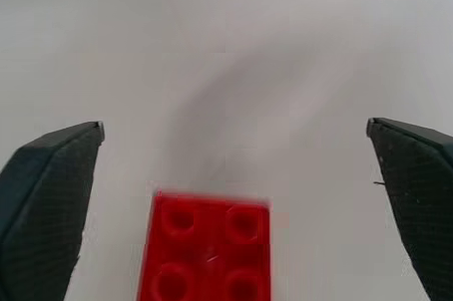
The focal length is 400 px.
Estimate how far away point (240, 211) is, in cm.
10.8
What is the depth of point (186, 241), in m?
0.103
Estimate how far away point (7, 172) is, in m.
0.068
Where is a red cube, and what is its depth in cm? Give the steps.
Pixel: (207, 274)
Edges: (142, 257), (271, 265)
Size in the image = sqrt((271 - 142)**2 + (265 - 257)**2) = 129 px
True size ~ 3.3 cm
Distance = focal length * true size / size in the image = 400 * 3.3 / 129 = 10.2 cm
